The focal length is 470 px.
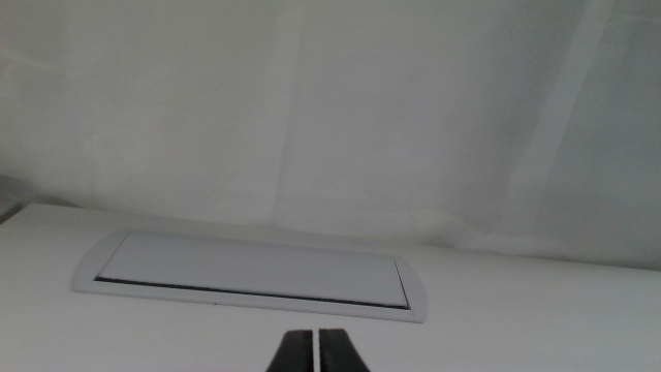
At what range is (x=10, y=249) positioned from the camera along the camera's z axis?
0.450m

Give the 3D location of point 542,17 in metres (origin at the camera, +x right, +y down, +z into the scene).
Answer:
(0.207, -0.171, 0.469)

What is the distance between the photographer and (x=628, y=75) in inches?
20.12

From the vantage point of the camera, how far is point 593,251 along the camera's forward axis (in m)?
0.606

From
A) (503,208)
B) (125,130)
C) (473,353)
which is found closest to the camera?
(473,353)

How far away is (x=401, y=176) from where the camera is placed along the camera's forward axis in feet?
1.794

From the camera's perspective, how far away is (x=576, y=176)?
0.564 m

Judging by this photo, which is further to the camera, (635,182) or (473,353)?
(635,182)

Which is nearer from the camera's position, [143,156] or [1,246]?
[1,246]

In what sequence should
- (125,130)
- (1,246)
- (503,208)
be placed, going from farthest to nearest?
(503,208) → (125,130) → (1,246)

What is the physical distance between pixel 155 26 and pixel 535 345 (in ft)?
1.547

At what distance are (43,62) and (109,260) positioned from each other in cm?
21.8

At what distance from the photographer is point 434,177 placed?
0.550 metres

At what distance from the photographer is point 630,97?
0.524m

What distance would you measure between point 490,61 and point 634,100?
0.182 m

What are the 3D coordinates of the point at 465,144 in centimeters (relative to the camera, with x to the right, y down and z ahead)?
(14.7, -5.0, 53.2)

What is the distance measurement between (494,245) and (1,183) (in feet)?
1.959

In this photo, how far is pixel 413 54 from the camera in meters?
0.481

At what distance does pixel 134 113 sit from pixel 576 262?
1.794 ft

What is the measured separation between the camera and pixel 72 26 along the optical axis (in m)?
0.466

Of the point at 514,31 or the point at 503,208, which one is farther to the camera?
the point at 503,208

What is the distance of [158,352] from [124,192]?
256 mm

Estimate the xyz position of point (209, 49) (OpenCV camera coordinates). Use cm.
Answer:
(-12.8, -14.1, 47.4)
